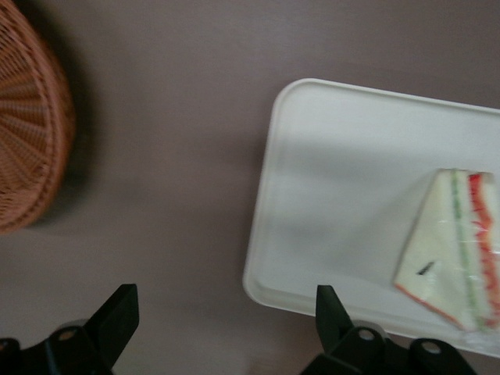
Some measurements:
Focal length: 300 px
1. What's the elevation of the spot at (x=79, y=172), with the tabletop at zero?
Its height is 0.0 centimetres.
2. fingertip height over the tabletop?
I'd estimate 18.2 centimetres.
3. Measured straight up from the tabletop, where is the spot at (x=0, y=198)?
Its height is 1.7 centimetres.
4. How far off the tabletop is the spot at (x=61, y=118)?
It's 5.6 centimetres up.
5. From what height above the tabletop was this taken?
The camera is at 31.7 centimetres.
